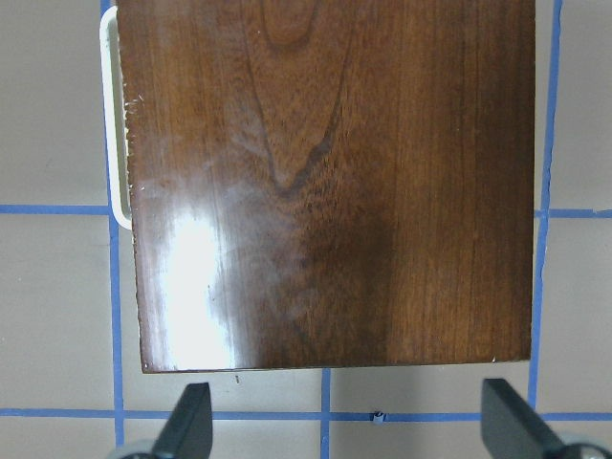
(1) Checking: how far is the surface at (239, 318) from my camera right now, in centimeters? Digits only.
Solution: 29.1
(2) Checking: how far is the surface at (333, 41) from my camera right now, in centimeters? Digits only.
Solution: 27.4
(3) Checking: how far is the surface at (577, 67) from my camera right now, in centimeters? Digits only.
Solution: 49.2
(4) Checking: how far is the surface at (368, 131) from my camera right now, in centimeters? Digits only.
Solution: 28.0
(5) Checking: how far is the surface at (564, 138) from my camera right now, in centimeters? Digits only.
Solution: 50.0
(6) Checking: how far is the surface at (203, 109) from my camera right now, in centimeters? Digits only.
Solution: 27.7
